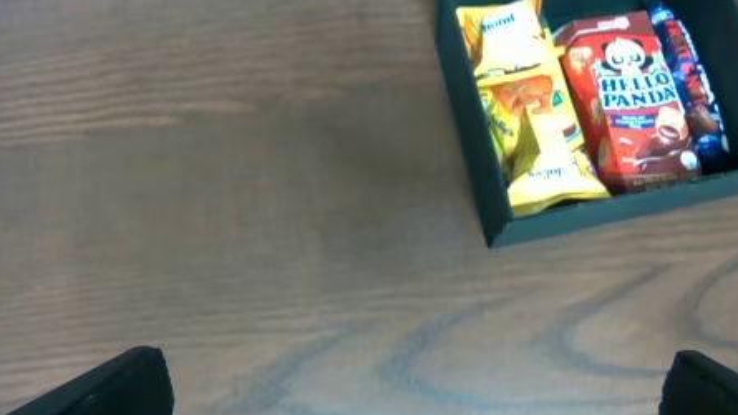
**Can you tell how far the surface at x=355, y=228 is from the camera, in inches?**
The surface at x=355, y=228 sits about 15.9 inches away.

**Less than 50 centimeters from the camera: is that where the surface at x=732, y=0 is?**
Yes.

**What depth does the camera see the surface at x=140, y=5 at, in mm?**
I'd estimate 474 millimeters.

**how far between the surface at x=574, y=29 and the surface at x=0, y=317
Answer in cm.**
That's roughly 46.8 centimeters.

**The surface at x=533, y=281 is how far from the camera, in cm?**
It's roughly 38.1 centimeters from the lens.

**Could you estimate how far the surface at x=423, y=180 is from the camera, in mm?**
It's 409 millimeters away.

